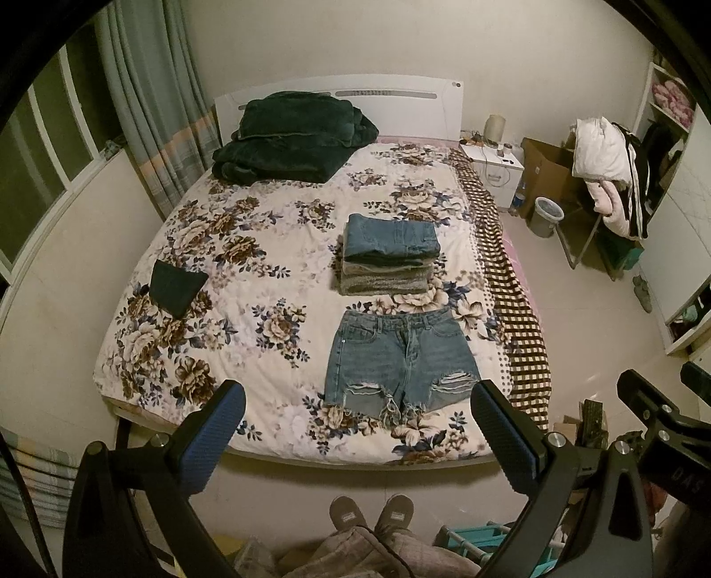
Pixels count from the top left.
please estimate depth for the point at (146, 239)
130.6 cm
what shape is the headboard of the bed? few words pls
wide, flat rectangle
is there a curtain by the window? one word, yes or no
Yes
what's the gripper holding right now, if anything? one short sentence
The gripper isn't holding anything.
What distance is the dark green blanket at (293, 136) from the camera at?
132.8 cm
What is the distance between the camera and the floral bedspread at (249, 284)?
94.6 cm
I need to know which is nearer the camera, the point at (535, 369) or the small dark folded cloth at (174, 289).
the point at (535, 369)
